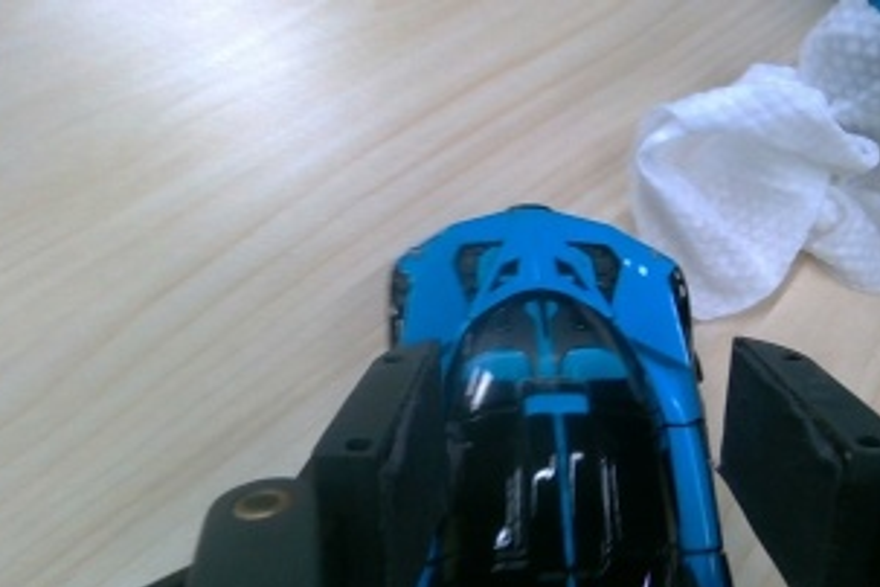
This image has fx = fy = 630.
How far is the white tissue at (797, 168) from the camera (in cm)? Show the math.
Real size ≈ 6.7 cm
Edge pixels: (745, 77), (867, 289)
Size in the image = √((867 - 745)² + (289 - 77)²) = 245 px
Distance from the camera = focal length · real size / size in the image = 630 · 6.7 / 245 = 17.2 cm
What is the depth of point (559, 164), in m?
0.188
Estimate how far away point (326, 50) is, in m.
0.204
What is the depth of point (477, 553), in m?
0.093
